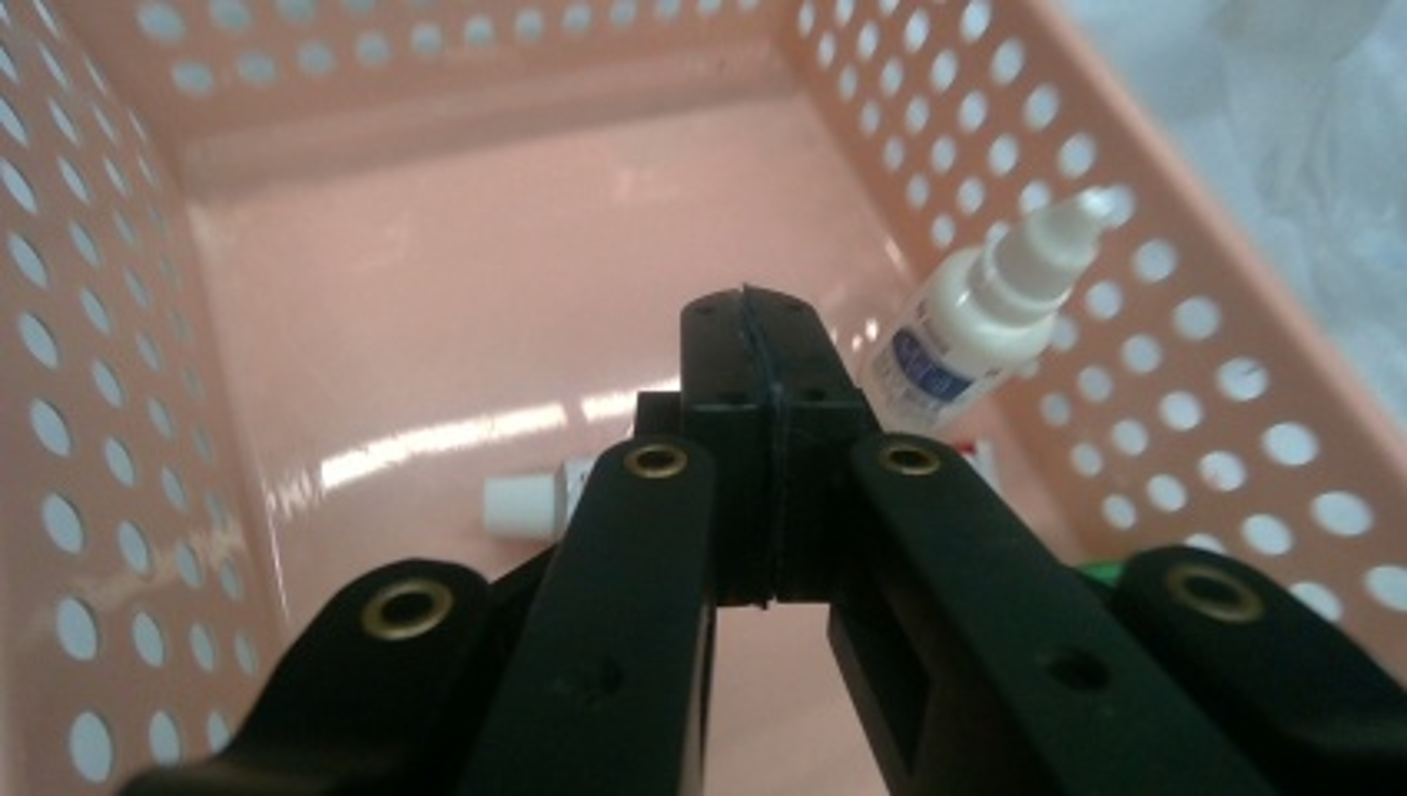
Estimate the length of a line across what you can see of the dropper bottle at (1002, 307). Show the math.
True size ≈ 2.9 cm
Edge pixels: (943, 263), (1046, 341)
Size in pixels = √((1046 - 943)² + (341 - 263)²) = 129 px
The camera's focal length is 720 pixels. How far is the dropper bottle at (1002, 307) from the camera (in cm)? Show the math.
Distance from the camera = focal length · true size / size in pixels = 720 · 2.9 / 129 = 16.2 cm
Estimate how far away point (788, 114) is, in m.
0.246
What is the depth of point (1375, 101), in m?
0.295
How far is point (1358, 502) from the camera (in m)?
0.133
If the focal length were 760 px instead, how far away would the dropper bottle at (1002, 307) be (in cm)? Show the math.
Distance from the camera = focal length · true size / size in pixels = 760 · 2.9 / 129 = 17.1 cm
